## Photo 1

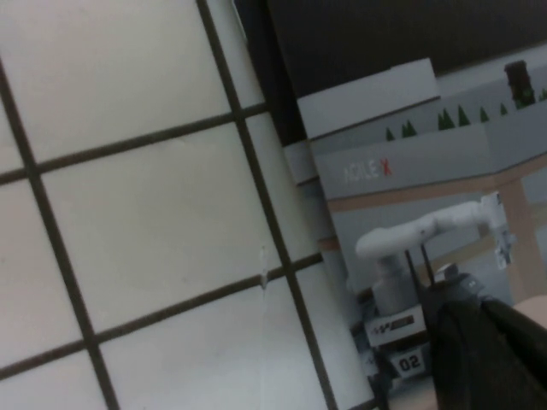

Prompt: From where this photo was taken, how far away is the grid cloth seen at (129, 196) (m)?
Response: The grid cloth seen at (129, 196) has a depth from the camera of 0.156m.

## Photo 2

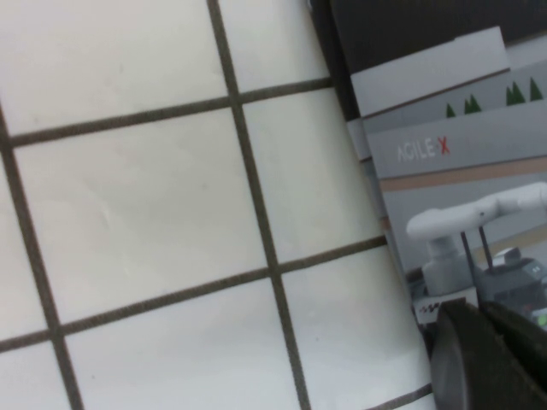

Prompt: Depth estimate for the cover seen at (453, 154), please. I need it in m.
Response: The cover seen at (453, 154) appears at a camera distance of 0.157m.

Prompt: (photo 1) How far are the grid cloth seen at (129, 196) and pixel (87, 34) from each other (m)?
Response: Straight-line distance, the grid cloth seen at (129, 196) to pixel (87, 34): 0.050m.

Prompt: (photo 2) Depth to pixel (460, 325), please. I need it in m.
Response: Relative to the camera, pixel (460, 325) sits at a depth of 0.099m.

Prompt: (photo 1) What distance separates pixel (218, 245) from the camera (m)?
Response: Pixel (218, 245) appears at a camera distance of 0.163m.

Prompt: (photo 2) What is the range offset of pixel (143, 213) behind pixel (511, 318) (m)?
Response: Relative to pixel (511, 318), pixel (143, 213) is further back by 0.047m.

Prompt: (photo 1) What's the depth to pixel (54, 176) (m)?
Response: The estimated depth of pixel (54, 176) from the camera is 0.151m.

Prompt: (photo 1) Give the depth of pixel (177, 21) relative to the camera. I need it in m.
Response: The distance between the lens and pixel (177, 21) is 0.162m.

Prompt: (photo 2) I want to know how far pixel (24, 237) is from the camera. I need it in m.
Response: The camera is separated from pixel (24, 237) by 0.141m.

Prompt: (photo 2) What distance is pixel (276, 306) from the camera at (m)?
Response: Pixel (276, 306) is at a depth of 0.161m.

